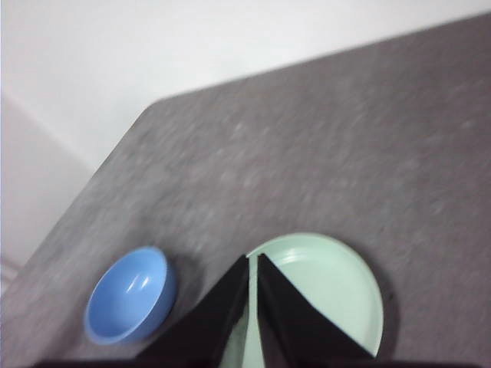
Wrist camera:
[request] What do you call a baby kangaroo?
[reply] A joey
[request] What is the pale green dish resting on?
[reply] A dark greyish surface
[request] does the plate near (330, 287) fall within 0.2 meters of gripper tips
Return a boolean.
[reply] False
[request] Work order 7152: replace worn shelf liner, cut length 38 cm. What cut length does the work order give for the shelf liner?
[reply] 38 cm
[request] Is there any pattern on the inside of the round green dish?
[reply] No, it looks plain with no visible pattern.
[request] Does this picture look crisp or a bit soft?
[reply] A bit soft and blurry
